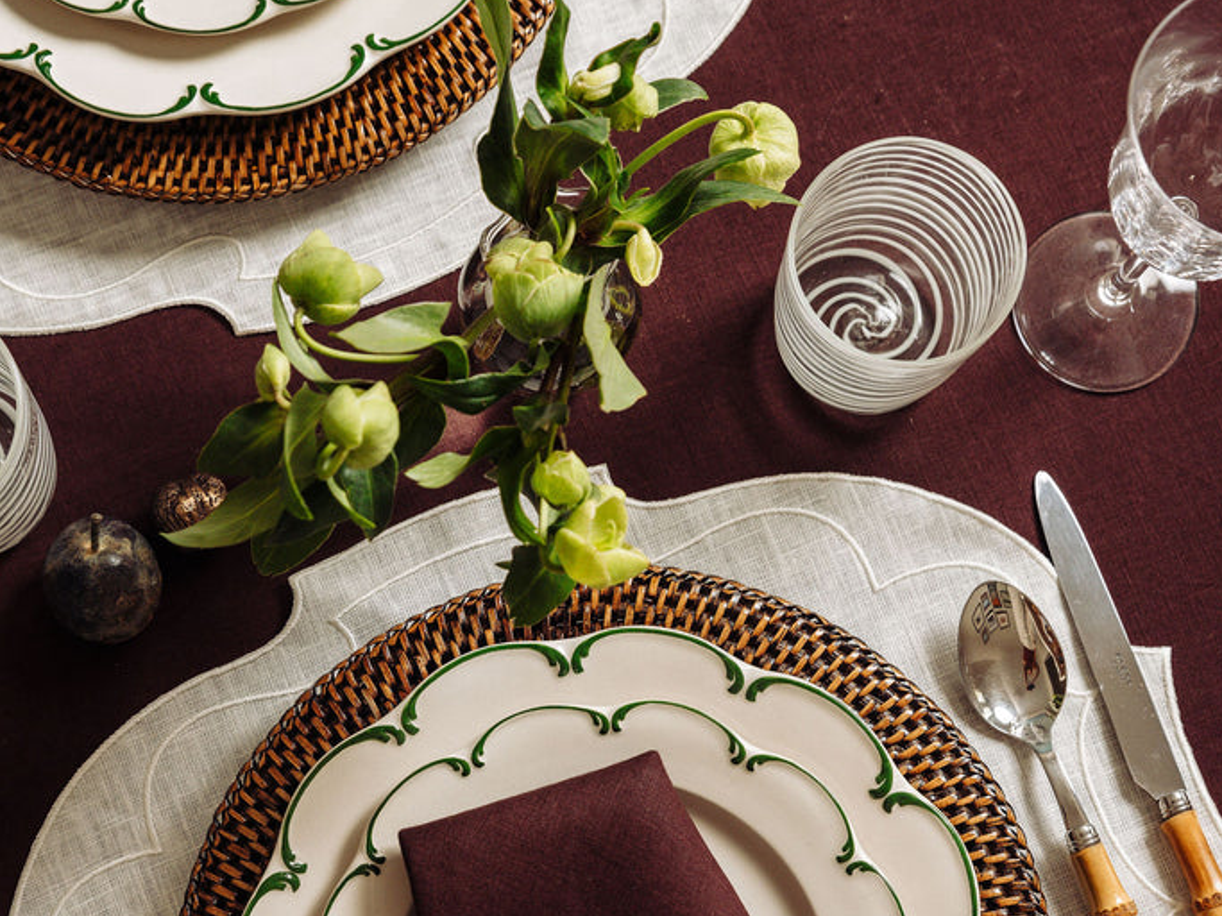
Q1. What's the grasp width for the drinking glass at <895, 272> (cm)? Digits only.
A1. 8.8

